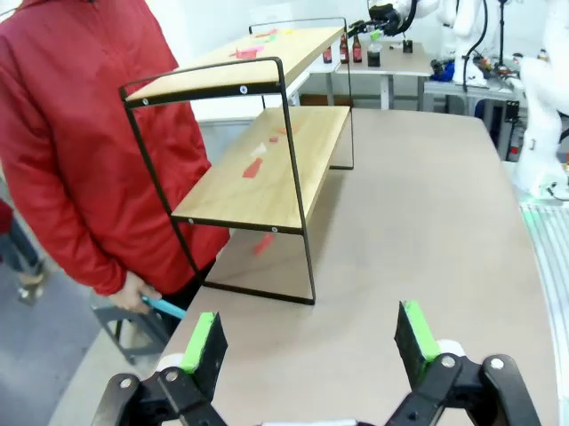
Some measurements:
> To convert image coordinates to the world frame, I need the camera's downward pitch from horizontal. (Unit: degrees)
Around 38 deg
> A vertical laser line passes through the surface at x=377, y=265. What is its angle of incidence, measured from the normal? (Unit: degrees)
Around 0 deg
